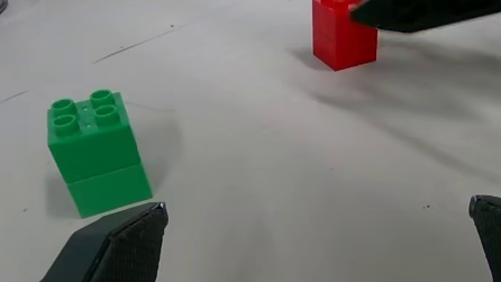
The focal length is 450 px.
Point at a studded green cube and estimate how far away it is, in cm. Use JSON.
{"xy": [92, 143], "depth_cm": 16.7}
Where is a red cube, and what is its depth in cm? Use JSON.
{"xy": [344, 44], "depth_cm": 26.4}
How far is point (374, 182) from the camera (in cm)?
19.3
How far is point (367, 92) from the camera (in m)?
0.252
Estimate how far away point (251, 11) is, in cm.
35.4
